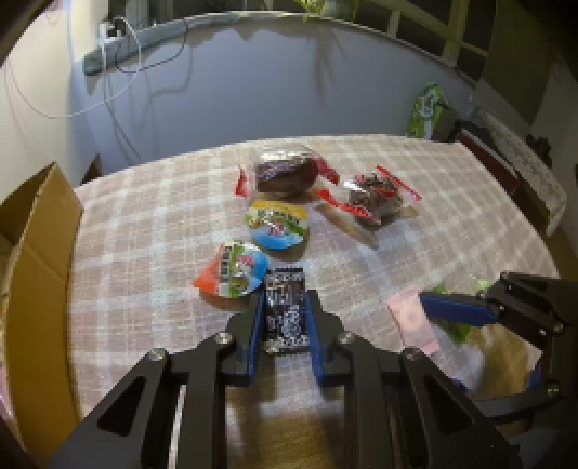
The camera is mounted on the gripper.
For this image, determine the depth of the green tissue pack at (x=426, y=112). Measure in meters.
Around 0.603 metres
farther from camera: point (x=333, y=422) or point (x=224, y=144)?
Point (x=224, y=144)
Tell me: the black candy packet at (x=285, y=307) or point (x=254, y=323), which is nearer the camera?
Point (x=254, y=323)
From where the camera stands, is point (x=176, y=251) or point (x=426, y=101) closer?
Point (x=176, y=251)
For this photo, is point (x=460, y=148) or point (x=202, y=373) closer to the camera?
Point (x=202, y=373)
